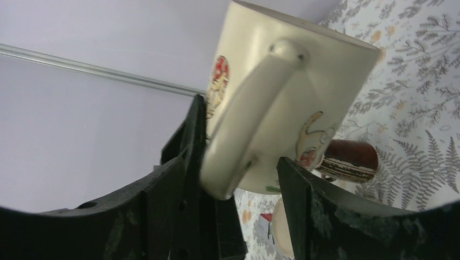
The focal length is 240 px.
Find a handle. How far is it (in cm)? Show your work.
Position in the image: (227, 162)
Edges: (209, 193), (287, 39)
Apparent size = sqrt((287 - 209)^2 + (193 - 39)^2) = 173 px
Real size ≈ 8.4 cm
Distance = focal length * real size / apparent size = 240 * 8.4 / 173 = 11.7 cm
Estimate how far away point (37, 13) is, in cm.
66.1
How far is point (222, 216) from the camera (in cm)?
17.5
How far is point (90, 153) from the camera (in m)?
0.827
